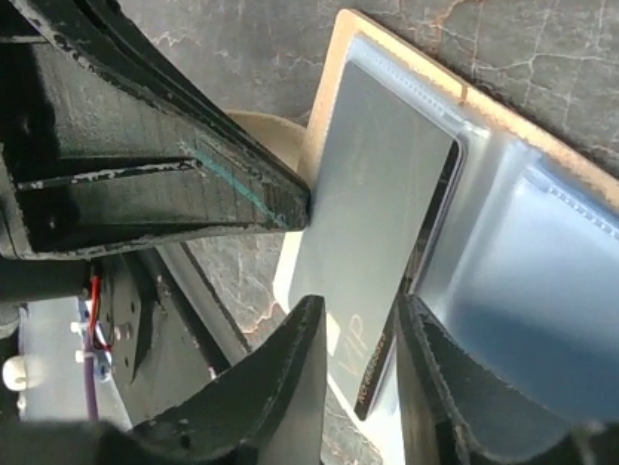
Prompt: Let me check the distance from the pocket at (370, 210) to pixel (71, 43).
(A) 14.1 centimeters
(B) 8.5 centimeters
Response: B

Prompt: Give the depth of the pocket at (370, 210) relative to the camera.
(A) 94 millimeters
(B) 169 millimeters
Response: B

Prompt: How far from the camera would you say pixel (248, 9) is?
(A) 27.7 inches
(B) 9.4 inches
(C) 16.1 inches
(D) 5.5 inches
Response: B

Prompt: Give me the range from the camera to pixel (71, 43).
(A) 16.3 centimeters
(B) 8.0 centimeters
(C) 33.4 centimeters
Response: A

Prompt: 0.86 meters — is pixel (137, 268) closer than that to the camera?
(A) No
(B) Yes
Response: B

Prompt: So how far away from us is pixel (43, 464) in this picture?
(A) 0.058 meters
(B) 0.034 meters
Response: B

